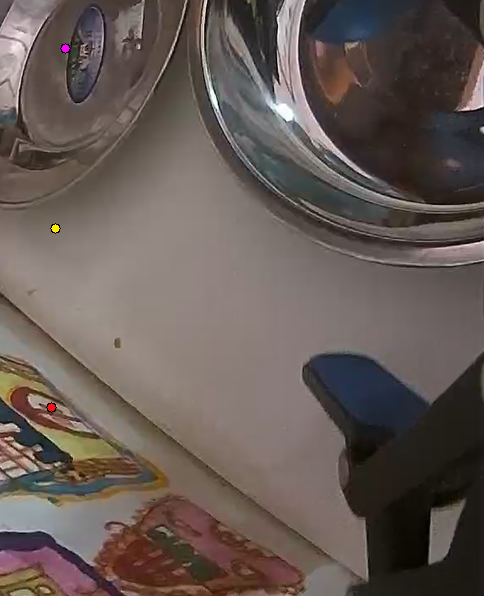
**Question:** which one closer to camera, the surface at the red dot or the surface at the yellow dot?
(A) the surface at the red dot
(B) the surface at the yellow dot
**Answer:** A

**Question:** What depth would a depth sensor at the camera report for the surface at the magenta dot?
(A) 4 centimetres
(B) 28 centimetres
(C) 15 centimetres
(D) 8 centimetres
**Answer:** B

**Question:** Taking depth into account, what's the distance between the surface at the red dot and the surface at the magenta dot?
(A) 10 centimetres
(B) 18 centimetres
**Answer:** B

